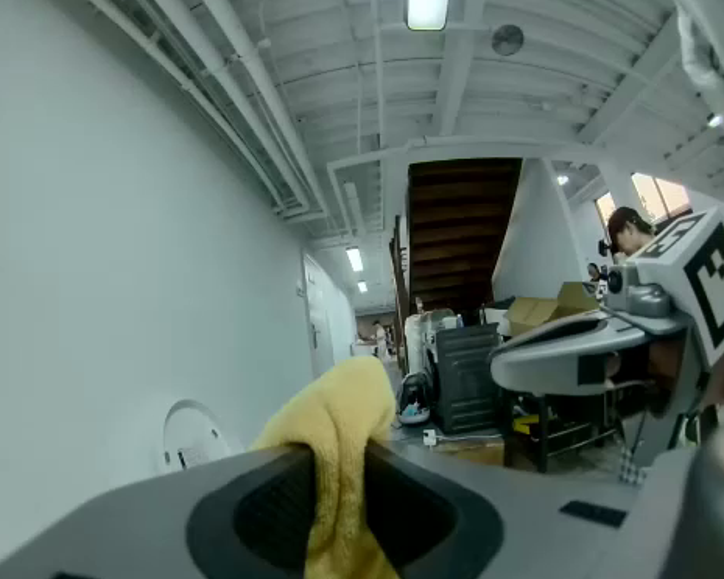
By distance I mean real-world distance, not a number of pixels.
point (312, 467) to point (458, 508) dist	0.07m.
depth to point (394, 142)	1.91m.
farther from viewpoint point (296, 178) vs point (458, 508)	Point (296, 178).
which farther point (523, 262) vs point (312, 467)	Point (523, 262).
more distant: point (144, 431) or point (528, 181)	Point (528, 181).
